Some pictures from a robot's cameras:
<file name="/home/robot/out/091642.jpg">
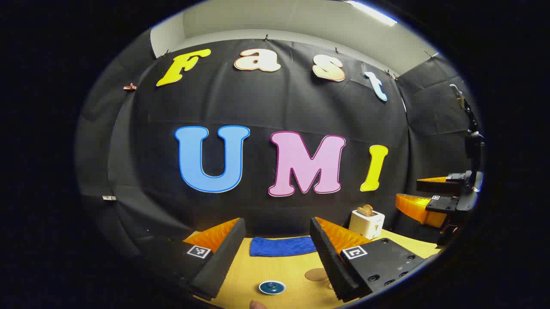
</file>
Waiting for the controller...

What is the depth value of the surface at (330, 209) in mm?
648 mm.

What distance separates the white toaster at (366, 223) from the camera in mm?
524 mm.

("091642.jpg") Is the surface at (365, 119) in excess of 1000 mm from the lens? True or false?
False.

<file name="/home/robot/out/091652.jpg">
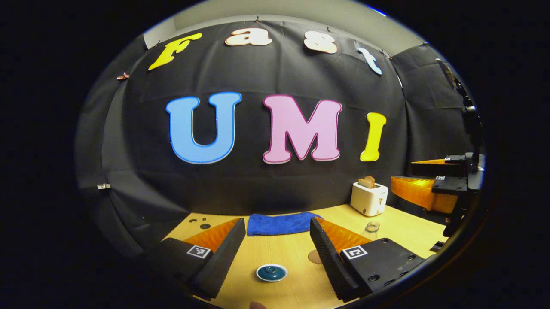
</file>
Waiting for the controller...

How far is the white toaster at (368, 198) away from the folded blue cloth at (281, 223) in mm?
450 mm.

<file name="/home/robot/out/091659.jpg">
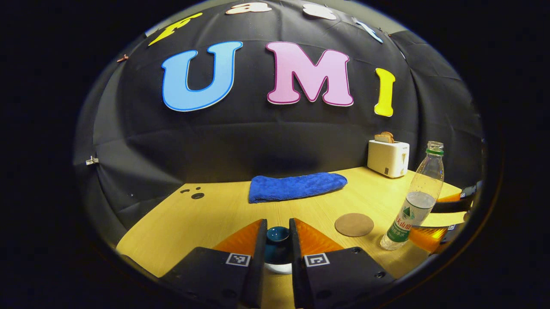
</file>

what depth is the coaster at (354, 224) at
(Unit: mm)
251 mm.

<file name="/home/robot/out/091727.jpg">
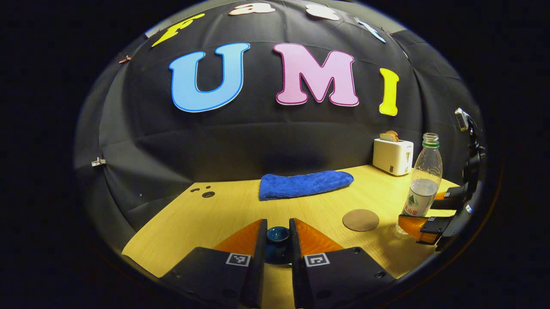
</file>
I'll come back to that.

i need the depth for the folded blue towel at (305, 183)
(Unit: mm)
511 mm.

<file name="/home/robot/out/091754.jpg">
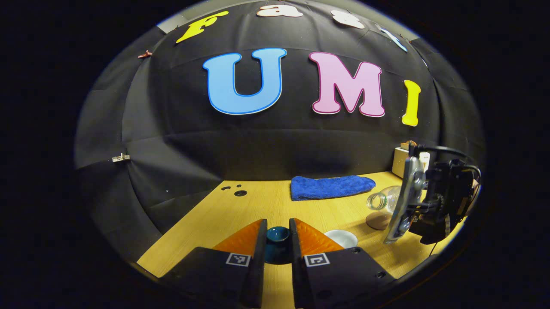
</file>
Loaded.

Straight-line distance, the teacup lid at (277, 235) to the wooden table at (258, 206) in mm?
358 mm.

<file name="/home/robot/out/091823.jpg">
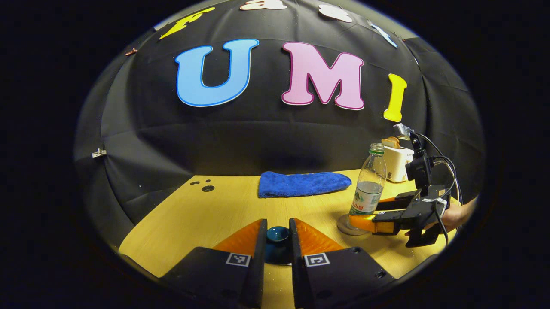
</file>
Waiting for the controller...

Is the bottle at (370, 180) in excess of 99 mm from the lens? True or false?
True.

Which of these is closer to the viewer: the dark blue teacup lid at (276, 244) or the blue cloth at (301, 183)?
The dark blue teacup lid.

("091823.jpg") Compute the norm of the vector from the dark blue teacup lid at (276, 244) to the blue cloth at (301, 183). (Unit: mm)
432 mm.

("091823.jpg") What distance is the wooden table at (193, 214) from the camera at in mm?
318 mm.

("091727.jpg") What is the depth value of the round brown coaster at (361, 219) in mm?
263 mm.

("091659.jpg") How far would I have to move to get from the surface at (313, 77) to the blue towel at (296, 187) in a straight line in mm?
475 mm.

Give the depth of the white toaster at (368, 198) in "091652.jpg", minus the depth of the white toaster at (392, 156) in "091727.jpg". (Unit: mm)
86 mm.

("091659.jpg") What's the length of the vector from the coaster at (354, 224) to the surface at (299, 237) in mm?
241 mm.

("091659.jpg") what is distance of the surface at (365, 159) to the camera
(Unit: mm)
639 mm.

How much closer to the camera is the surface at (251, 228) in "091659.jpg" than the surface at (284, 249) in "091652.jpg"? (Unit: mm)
291 mm.

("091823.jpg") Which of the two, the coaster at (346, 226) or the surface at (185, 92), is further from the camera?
The surface at (185, 92).

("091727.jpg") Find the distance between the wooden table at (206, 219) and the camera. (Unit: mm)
317 mm.

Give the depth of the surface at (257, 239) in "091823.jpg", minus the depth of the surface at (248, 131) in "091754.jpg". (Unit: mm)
-441 mm.

